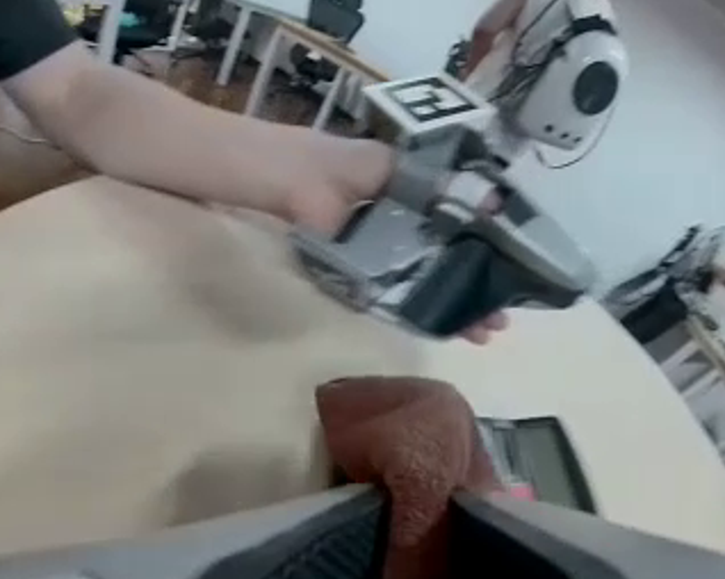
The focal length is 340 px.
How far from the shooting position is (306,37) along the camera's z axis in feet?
6.173

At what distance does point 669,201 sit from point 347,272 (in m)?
3.180

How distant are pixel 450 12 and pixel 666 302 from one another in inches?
124.14

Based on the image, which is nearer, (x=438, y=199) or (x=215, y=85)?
(x=438, y=199)

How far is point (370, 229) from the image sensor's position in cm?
20.1

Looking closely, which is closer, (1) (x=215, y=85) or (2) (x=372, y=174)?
(2) (x=372, y=174)

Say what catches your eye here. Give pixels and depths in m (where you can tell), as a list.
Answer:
- calculator (534,461)
- cloth (402,452): 0.095 m

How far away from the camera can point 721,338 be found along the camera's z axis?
1.770 meters

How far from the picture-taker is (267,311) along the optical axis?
224 millimetres

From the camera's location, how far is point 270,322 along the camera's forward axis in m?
0.219

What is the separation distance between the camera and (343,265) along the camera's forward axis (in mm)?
198

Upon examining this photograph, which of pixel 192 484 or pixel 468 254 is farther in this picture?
pixel 468 254

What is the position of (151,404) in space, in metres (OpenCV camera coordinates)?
(-0.105, 0.053, 0.154)

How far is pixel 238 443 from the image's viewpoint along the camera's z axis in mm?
158

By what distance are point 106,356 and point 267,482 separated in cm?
10.4

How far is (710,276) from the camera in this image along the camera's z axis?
1.594 meters

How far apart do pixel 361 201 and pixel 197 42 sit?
4.795m

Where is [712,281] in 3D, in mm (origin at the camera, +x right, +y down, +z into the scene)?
(2295, -114, 1587)
